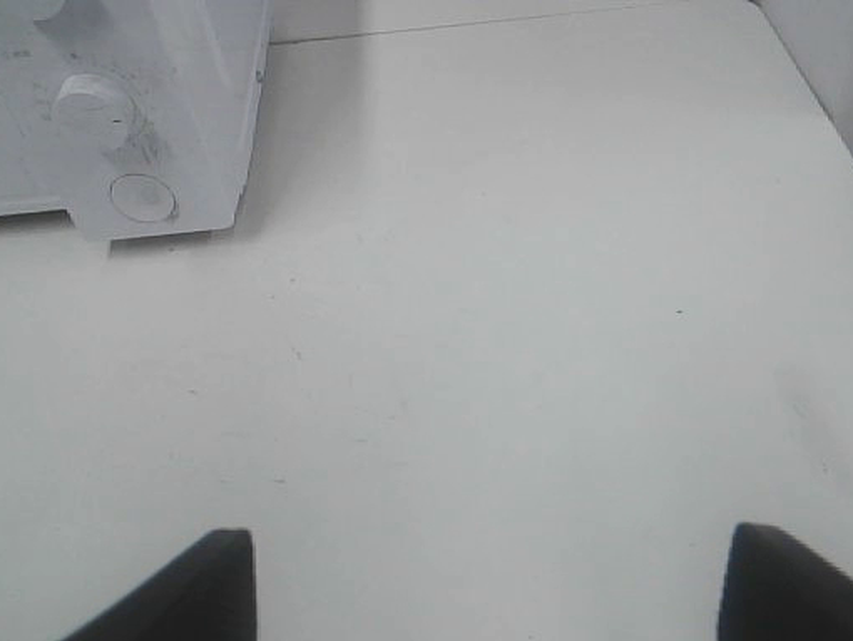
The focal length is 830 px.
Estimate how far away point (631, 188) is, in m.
0.556
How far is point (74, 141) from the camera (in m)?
0.442
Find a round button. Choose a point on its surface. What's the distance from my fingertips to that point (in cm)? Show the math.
Where the fingertips would meet: pixel (490, 586), depth ≈ 12.0 cm
Round button: pixel (144, 199), depth ≈ 49.5 cm
Ahead = object depth − fingertip depth = 49.5 − 12.0 = 37.5 cm
Right of the fingertips ≈ -20.2 cm
Down from the fingertips ≈ -13.1 cm
Total distance = √(ahead² + right² + down²) = √(37.5² + (-20.2)² + (-13.1)²) = 44.6 cm
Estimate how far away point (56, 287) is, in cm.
52.1
